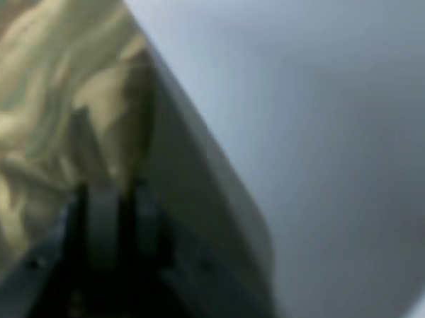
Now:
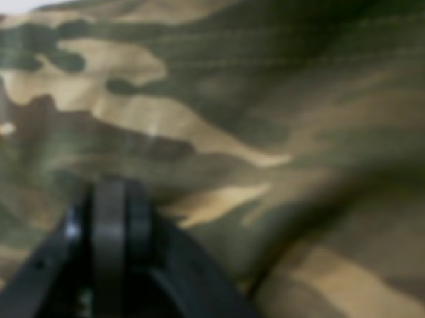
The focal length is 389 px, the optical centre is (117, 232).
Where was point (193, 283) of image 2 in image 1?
on the gripper
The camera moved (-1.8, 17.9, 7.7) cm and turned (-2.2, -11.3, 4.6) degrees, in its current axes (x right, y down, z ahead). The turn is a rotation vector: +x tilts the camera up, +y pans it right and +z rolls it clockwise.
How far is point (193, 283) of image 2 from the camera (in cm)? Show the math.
In image 1: it moves with the camera, so can't triangulate
Depth ~ 7.5 cm
